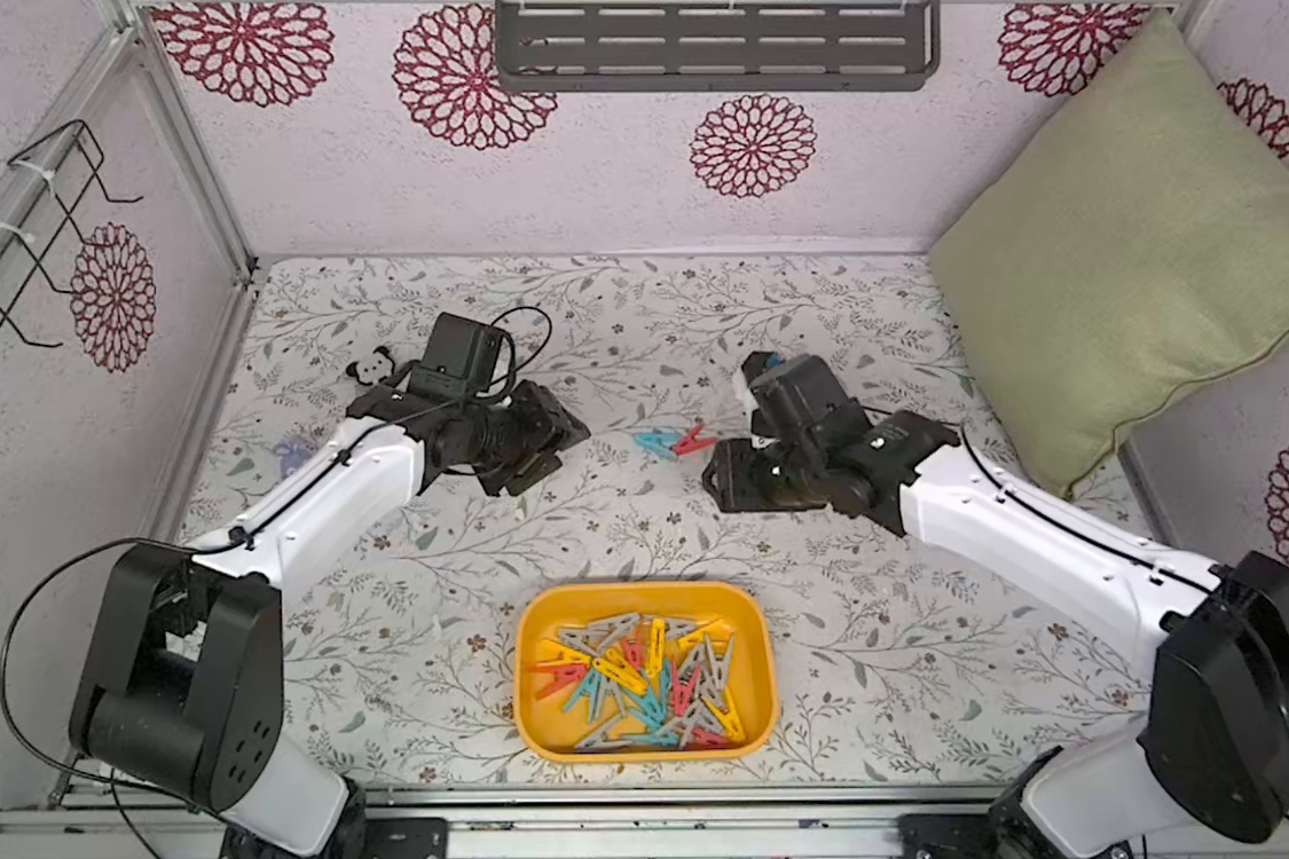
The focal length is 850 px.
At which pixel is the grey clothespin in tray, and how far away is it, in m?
(604, 741), 0.812 m
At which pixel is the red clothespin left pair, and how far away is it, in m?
(563, 676), 0.847 m
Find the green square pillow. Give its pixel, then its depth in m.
(1142, 255), 0.870 m
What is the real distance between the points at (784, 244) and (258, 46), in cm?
75.7
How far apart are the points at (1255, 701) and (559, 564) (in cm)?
64.1
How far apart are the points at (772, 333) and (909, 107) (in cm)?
34.3
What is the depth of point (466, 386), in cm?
69.5
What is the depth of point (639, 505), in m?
0.988
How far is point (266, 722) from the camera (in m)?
0.474
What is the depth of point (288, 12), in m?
0.987
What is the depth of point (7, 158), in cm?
79.7
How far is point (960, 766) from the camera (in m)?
0.809
